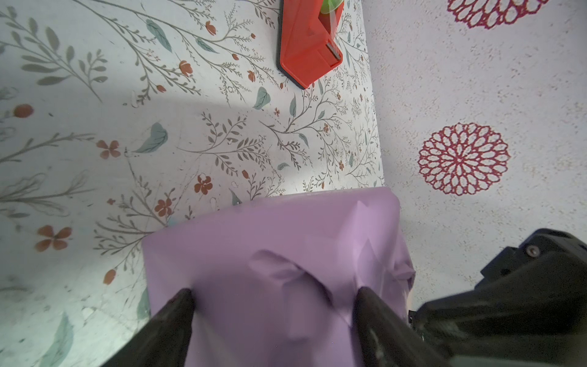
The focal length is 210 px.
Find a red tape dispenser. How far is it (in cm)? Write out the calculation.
Location: (305, 41)
Edge pixels: (279, 43), (336, 44)
Size in pixels = √((336 - 279)² + (44 - 43)²) = 57 px
Physical size ≈ 7.0 cm
Distance from the camera = focal length × physical size / size in pixels = 210 × 7.0 / 57 = 25.8 cm
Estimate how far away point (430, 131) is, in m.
0.529
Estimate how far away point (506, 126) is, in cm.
43.9
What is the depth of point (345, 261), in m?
0.089
